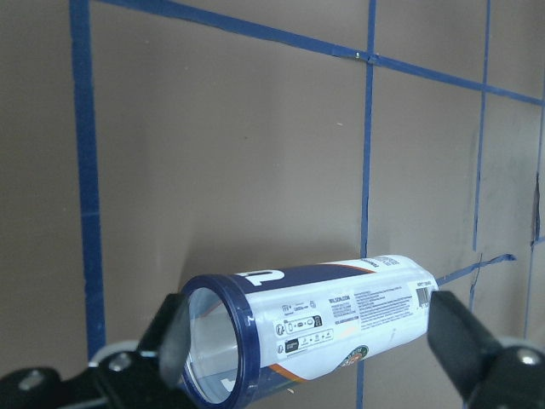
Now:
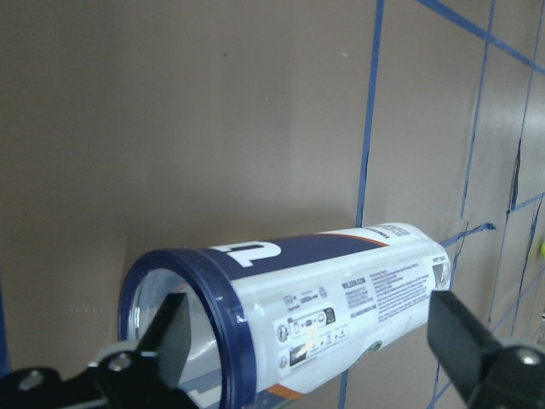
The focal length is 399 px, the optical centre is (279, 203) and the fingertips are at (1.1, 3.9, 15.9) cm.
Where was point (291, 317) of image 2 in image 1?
[286, 319]
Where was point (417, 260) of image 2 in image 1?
[401, 284]
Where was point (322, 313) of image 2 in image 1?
[311, 318]
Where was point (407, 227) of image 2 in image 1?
[399, 258]
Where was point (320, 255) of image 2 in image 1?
[313, 279]
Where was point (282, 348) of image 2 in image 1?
[279, 339]
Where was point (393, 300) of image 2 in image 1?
[375, 314]
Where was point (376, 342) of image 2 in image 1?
[362, 345]
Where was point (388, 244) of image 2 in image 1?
[375, 272]
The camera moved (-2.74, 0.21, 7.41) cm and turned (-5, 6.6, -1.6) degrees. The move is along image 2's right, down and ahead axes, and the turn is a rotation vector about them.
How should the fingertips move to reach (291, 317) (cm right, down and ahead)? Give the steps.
In image 1: (286, 319)
Lens distortion: small
Without the rotation = (286, 319) rotated by (5, -6.6, 1.6) degrees = (238, 282)
Shift in x = 238 - 291 = -53 px
Pixels from centre = 238 - 279 = -41 px
Depth = (focal length · move right - pixels from centre · move ahead) / shift = (399 · (-2.74) - (-41) · 7.41) / (-53) = (-1093.26 - (-303.81)) / (-53) = -789.45 / (-53) = 14.9 cm
Right of the camera = (x - centre x) · depth / focal length = (291 - 279) · 14.9 / 399 = 0.4 cm
Down from the camera = (y - centre y) · depth / focal length = (317 - 203) · 14.9 / 399 = 4.3 cm
From the fingertips = (right, down, depth) - fingertips = (0.4, 4.3, 14.9) - (1.1, 3.9, 15.9) = (-0.7, 0.4, -1.0) cm
Between the fingers? yes
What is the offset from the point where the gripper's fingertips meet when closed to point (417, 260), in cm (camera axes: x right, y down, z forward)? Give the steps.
In image 1: (401, 284)
Lens distortion: small
Without the rotation = (401, 284) rotated by (5, -6.6, 1.6) degrees = (349, 249)
Shift in x = 349 - 417 = -68 px
Pixels from centre = 349 - 279 = 70 px
Depth = (focal length · move right - pixels from centre · move ahead) / shift = (399 · (-2.74) - 70 · 7.41) / (-68) = (-1093.26 - 518.7) / (-68) = -1611.96 / (-68) = 23.7 cm
Right of the camera = (x - centre x) · depth / focal length = (417 - 279) · 23.7 / 399 = 8.2 cm
Down from the camera = (y - centre y) · depth / focal length = (260 - 203) · 23.7 / 399 = 3.4 cm
From the fingertips = (right, down, depth) - fingertips = (8.2, 3.4, 23.7) - (1.1, 3.9, 15.9) = (7.1, -0.5, 7.8) cm
Between the fingers? no
